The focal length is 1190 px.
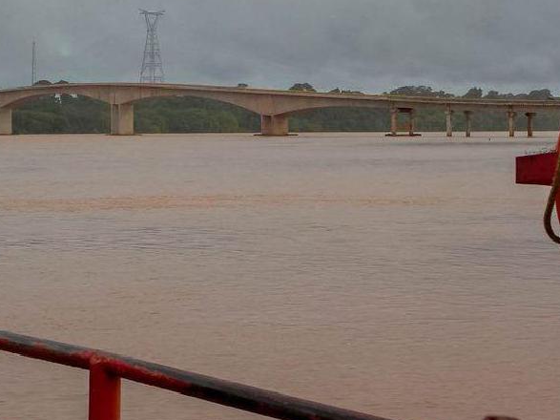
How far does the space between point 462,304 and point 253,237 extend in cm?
920

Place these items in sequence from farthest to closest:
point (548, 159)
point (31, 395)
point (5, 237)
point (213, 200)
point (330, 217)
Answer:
1. point (213, 200)
2. point (330, 217)
3. point (5, 237)
4. point (31, 395)
5. point (548, 159)

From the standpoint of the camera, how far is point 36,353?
350 cm

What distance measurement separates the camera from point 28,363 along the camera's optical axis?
1105cm

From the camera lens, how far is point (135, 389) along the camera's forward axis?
1022 cm

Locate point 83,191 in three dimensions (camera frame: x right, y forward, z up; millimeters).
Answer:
(-6604, 39627, 623)

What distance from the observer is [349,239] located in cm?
2375

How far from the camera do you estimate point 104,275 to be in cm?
1804

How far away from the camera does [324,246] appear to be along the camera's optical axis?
22294 millimetres

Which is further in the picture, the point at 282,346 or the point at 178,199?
the point at 178,199

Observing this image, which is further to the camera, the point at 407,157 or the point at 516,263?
the point at 407,157

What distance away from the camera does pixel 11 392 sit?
32.9 ft

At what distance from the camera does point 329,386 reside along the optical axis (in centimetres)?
1075

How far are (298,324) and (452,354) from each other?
2.29 metres

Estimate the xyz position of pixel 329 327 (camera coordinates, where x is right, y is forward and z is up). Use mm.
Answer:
(566, 13662, -1349)

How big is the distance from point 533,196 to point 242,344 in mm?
25107

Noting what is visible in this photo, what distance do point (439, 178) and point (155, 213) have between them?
19.8m

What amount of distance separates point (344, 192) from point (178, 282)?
21566 millimetres

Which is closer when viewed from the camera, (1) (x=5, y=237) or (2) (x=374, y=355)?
(2) (x=374, y=355)

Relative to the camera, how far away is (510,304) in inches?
610

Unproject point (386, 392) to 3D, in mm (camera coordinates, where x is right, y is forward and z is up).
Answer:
(936, 10500, -1603)

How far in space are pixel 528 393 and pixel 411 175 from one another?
40331 mm

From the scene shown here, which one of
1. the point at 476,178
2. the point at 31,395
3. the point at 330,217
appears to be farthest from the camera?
the point at 476,178
